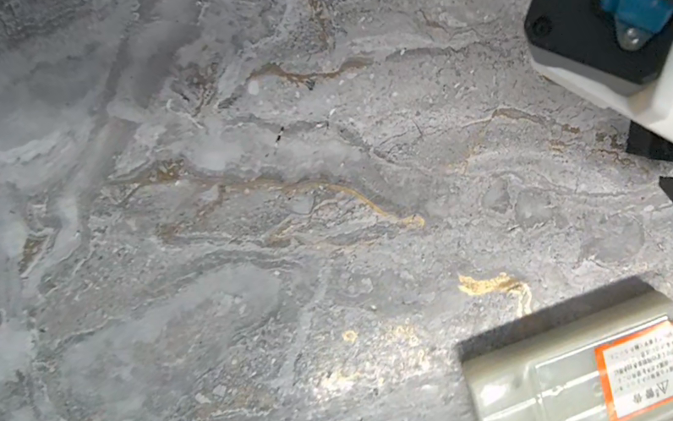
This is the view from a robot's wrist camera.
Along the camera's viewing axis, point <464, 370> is 242 millimeters out.
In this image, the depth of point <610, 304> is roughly 240 millimeters.
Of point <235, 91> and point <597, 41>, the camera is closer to point <597, 41>.
